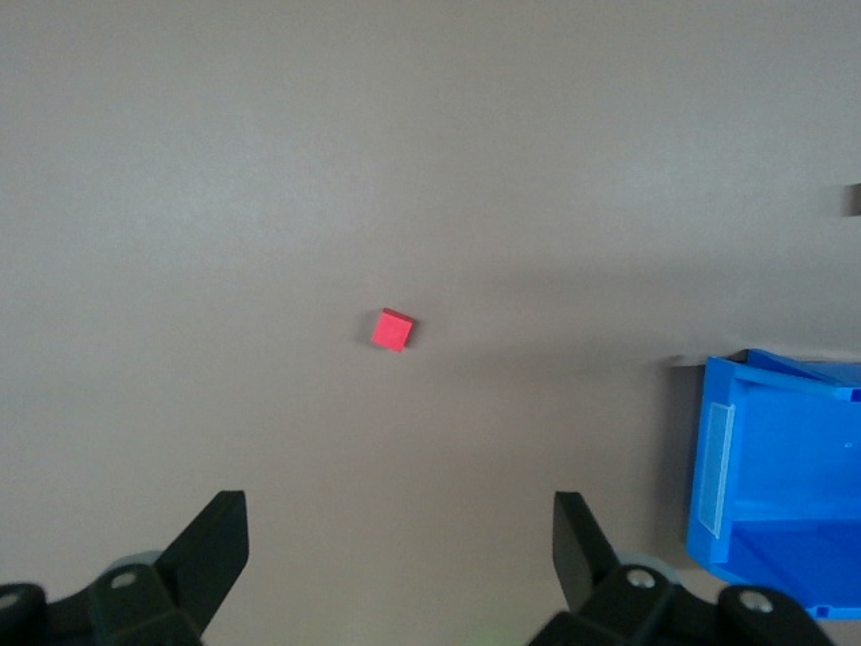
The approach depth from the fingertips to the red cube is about 41 centimeters.
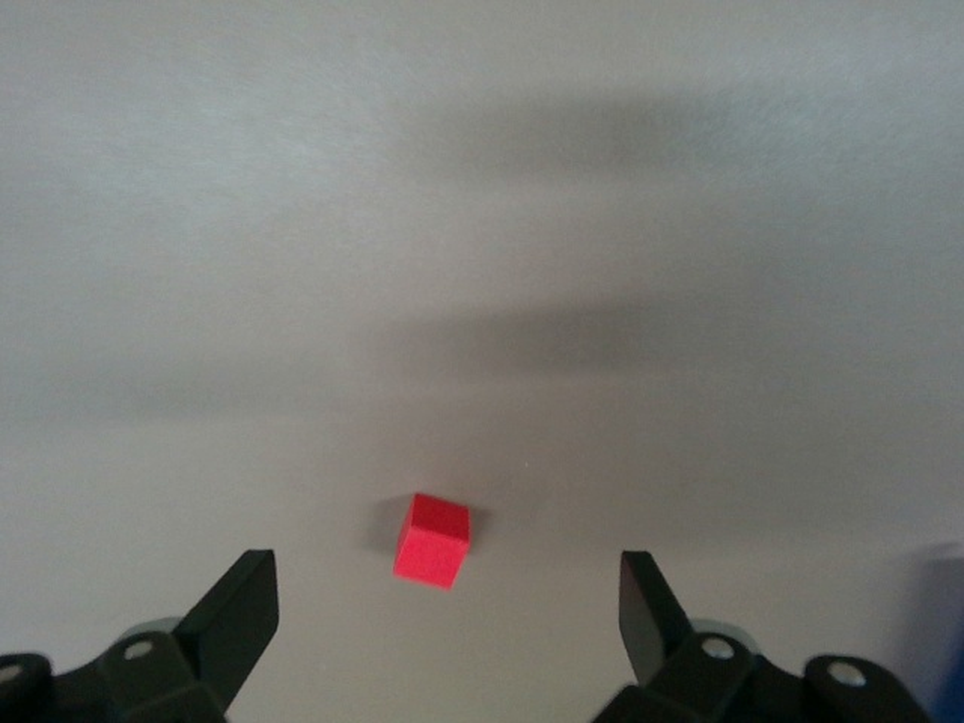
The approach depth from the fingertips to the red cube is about 15 centimeters.
